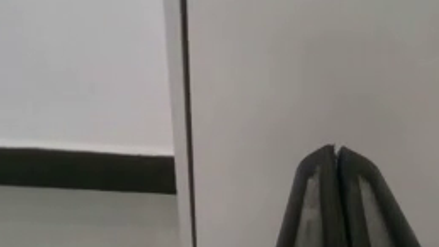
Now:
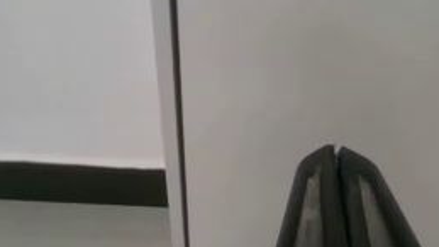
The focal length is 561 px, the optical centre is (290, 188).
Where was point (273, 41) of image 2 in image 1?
[278, 17]
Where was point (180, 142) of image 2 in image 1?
[189, 116]
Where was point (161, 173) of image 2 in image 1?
[171, 160]
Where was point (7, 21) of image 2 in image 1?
[19, 9]
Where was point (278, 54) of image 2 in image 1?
[282, 30]
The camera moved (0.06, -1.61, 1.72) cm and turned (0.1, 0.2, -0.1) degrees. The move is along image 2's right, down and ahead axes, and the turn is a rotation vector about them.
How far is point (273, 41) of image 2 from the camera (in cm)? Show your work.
In image 1: (278, 17)
Lens distortion: small
With the camera's turn undone = (278, 17) rotated by (-0.1, -0.2, 0.1) degrees = (276, 18)
Disparity in y = 18 − 41 = -23 px
Pixels from centre = 18 − 188 = -170 px
Depth = (focal length × move down − pixels from centre × move ahead) / disparity = (561 × (-1.61) − (-170) × 1.72) / (-23) = (-903.21 − (-292.4)) / (-23) = -610.81 / (-23) = 26.6 cm
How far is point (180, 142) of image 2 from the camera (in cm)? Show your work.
In image 1: (189, 116)
Lens distortion: small
With the camera's turn undone = (189, 116) rotated by (-0.1, -0.2, 0.1) degrees = (187, 117)
Disparity in y = 117 − 142 = -25 px
Pixels from centre = 117 − 188 = -71 px
Depth = (focal length × move down − pixels from centre × move ahead) / disparity = (561 × (-1.61) − (-71) × 1.72) / (-25) = (-903.21 − (-122.12)) / (-25) = -781.09 / (-25) = 31.2 cm
